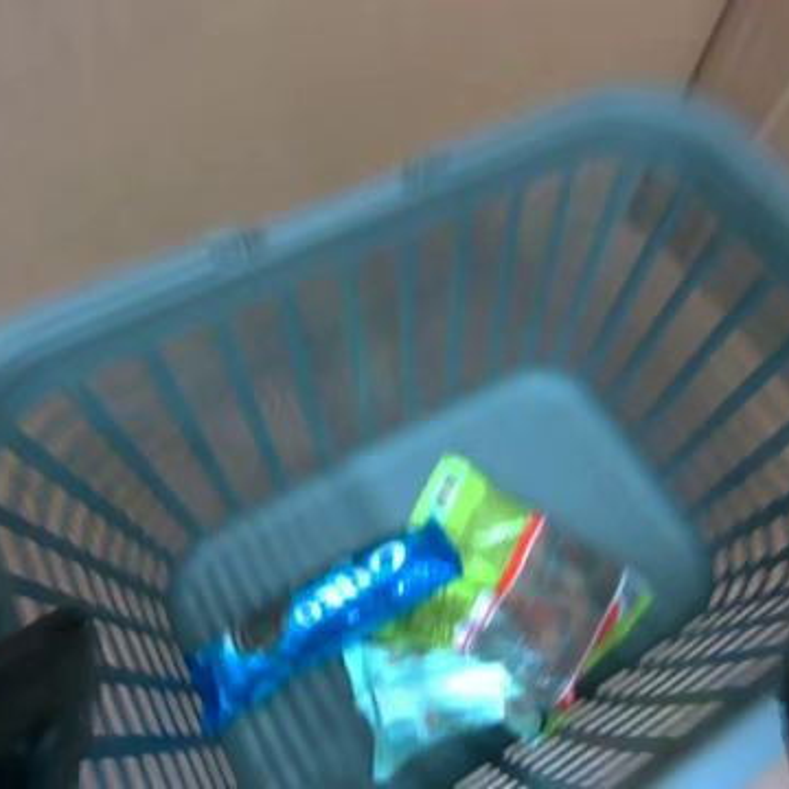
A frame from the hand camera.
A grasp on the blue Oreo pack @ (x=389, y=579) requires a jaw opening of about five centimetres.
A ruler laid along the blue Oreo pack @ (x=389, y=579) would read about nineteen centimetres.
The depth of the basket @ (x=584, y=305) is fifty-two centimetres.
